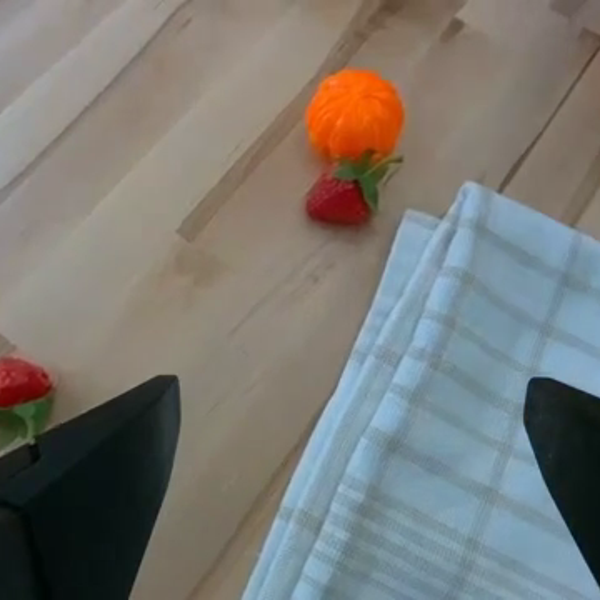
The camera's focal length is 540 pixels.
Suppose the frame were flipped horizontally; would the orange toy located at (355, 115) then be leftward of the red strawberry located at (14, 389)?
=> yes
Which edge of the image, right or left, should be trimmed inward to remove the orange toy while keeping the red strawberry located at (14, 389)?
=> right
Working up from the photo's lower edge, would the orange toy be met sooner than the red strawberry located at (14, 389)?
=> no
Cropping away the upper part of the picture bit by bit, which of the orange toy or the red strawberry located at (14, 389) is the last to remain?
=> the red strawberry
